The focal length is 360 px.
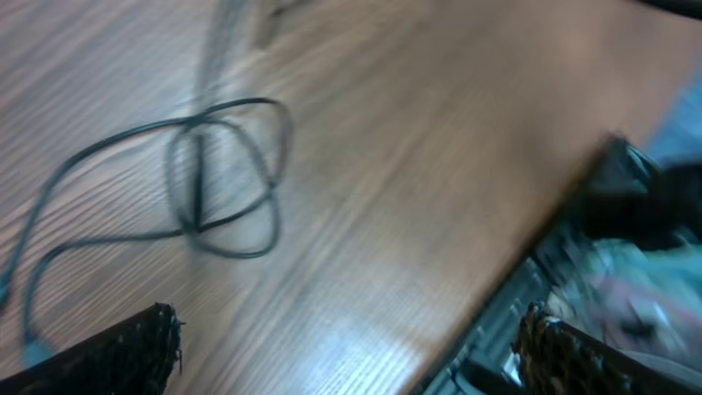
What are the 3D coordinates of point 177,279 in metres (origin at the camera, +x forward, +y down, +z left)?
(0.305, 0.070, 0.151)

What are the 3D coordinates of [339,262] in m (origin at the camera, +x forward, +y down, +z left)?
(0.359, 0.065, 0.013)

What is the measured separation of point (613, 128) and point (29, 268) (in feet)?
2.316

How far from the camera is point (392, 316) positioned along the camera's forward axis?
14.85 inches

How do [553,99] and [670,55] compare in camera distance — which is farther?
[670,55]

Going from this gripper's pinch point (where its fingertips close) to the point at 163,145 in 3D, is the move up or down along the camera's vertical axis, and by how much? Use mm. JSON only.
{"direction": "up", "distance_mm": 79}

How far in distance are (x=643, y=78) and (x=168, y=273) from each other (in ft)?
2.365

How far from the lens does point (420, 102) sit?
406 millimetres

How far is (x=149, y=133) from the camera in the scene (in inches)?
11.96

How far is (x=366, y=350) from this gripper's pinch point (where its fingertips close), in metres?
0.296

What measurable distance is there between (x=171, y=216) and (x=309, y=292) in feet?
0.469

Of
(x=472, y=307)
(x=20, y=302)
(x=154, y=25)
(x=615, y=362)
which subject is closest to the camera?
(x=615, y=362)

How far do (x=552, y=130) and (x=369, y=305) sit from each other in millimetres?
344

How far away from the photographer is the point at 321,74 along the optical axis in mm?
364

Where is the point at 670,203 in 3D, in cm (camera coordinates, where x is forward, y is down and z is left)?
(33.2, 0.5, -30.0)

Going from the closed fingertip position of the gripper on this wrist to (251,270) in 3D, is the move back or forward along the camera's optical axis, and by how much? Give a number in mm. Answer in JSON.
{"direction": "forward", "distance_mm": 233}

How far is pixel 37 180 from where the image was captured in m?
0.273

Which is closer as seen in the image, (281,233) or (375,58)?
(281,233)

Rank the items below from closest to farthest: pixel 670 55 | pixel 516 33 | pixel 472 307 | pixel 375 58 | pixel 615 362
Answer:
1. pixel 615 362
2. pixel 375 58
3. pixel 472 307
4. pixel 516 33
5. pixel 670 55

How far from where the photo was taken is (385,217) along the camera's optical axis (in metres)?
0.381

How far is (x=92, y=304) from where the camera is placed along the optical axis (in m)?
0.281

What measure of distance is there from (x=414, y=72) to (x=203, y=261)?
29.7 cm

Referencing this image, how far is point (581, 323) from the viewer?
0.458 metres

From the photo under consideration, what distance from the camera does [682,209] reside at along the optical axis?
0.321 m

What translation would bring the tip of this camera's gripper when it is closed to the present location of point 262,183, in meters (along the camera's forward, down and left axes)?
(0.241, -0.047, 0.084)

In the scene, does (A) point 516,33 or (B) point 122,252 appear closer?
(B) point 122,252

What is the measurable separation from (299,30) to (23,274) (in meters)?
0.314
